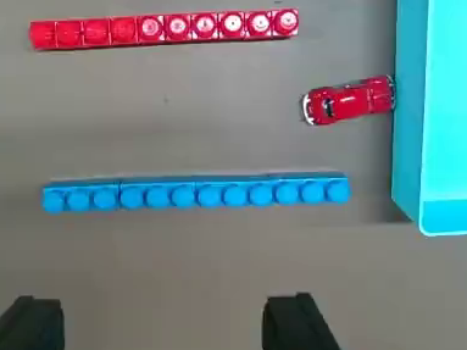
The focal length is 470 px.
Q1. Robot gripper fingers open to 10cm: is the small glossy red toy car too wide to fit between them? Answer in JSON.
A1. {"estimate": false}

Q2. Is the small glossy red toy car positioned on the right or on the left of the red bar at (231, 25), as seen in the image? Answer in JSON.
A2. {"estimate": "right"}

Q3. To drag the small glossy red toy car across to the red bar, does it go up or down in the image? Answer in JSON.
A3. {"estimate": "up"}

